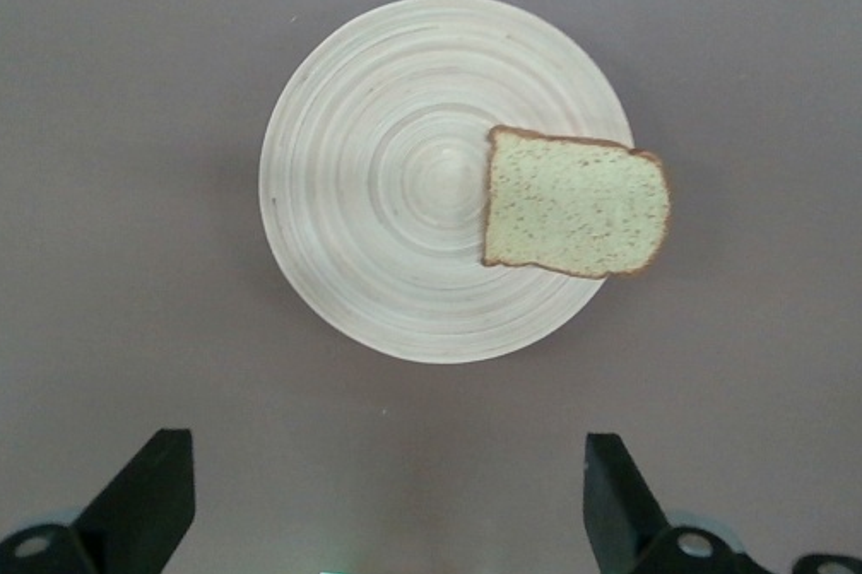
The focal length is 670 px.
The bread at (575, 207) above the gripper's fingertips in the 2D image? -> yes
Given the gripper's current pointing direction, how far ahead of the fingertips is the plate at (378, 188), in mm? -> 394
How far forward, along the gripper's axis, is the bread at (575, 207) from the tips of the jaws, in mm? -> 358
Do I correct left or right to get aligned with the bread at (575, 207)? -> right
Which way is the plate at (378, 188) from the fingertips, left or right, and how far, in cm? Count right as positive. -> -3.7
